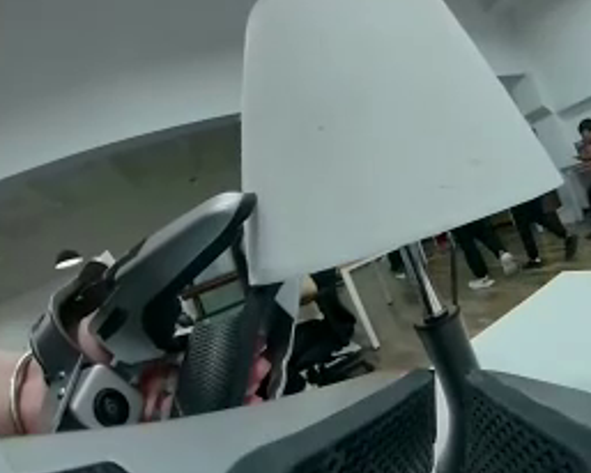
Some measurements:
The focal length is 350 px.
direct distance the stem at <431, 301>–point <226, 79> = 10.2 ft
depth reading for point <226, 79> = 9.7 ft
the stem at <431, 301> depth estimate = 0.8 ft
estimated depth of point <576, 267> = 7.1 ft
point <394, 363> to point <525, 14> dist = 14.7 ft
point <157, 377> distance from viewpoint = 0.7 ft
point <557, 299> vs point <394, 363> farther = Point <394, 363>
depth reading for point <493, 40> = 11.6 ft
